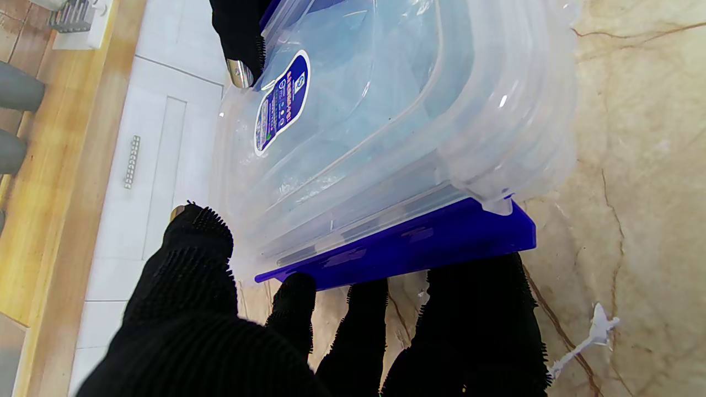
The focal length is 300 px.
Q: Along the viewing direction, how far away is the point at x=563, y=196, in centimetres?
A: 12.0
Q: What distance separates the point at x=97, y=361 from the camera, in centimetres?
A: 32.7
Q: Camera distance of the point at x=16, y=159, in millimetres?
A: 323
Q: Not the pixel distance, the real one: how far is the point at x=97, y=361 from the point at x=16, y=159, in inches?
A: 9.4
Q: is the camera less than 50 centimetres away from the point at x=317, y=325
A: yep
